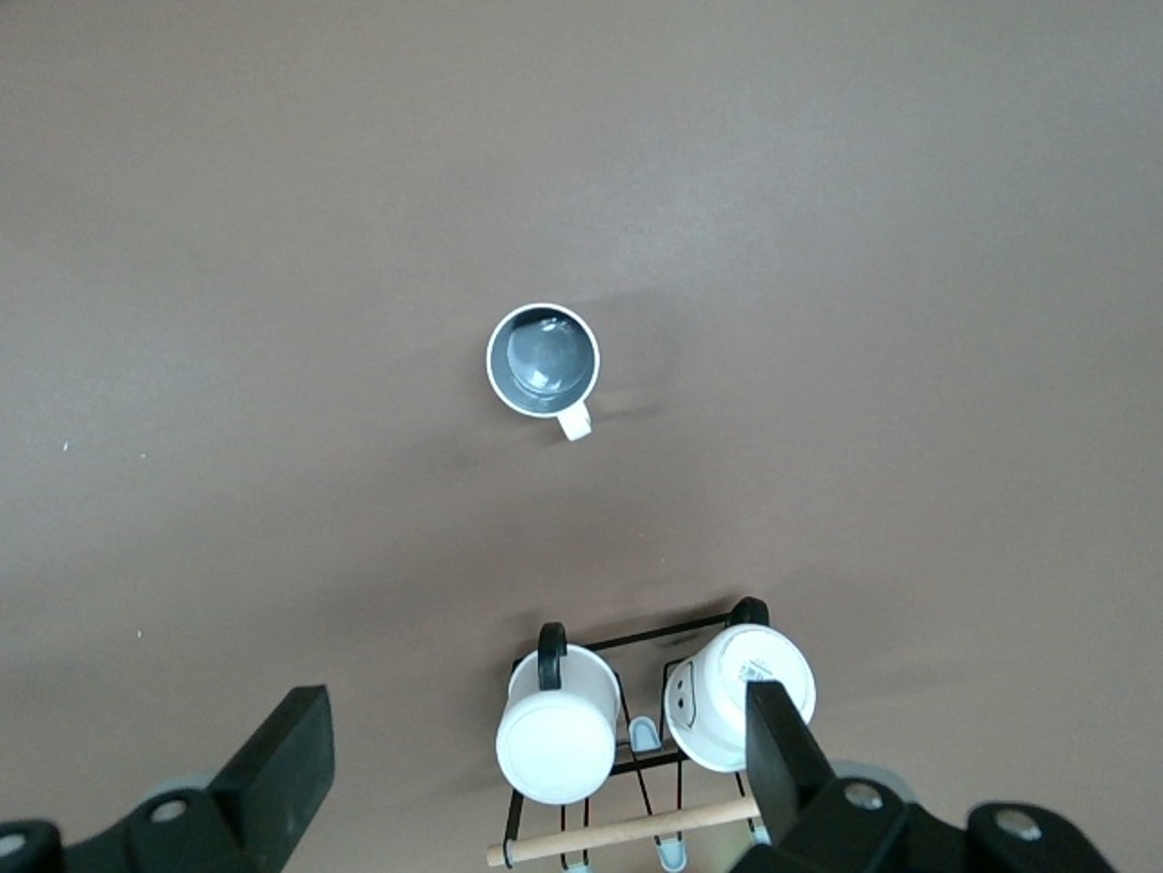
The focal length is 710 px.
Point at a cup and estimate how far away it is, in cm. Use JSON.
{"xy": [542, 359], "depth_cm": 58.8}
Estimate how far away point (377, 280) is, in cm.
59.2
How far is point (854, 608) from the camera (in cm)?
63.8
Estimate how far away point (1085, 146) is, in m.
0.561
